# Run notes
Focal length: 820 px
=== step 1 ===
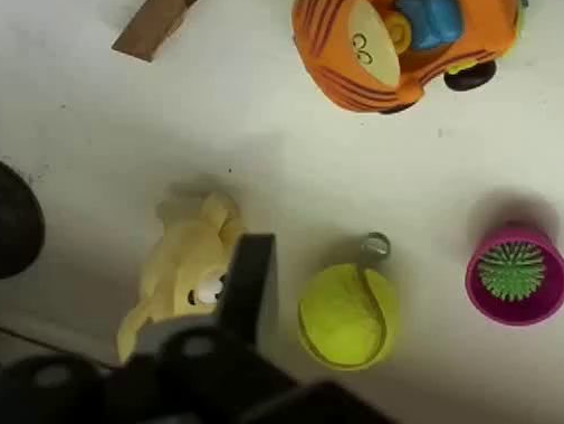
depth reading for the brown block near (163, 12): 18 inches
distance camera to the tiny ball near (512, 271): 19 inches
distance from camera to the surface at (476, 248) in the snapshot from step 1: 19 inches
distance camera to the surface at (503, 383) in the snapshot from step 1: 22 inches
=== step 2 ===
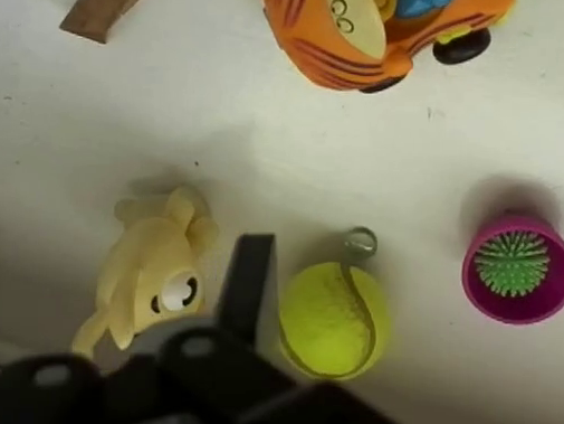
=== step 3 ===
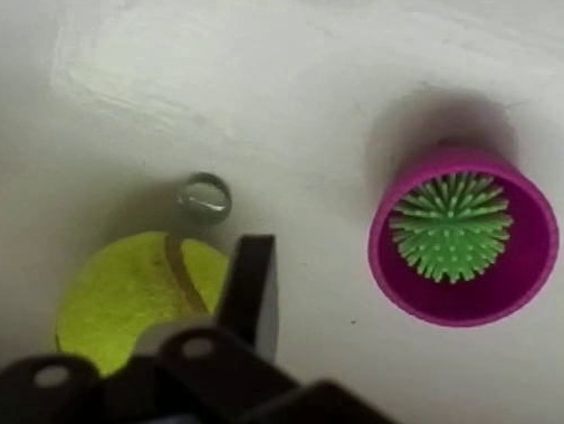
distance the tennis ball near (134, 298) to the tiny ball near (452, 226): 4 inches
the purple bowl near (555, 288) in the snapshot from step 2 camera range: 17 inches
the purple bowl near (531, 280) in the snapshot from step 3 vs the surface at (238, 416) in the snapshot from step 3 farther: the purple bowl near (531, 280) in the snapshot from step 3
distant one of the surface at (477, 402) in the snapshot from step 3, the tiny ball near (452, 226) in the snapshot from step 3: the surface at (477, 402) in the snapshot from step 3
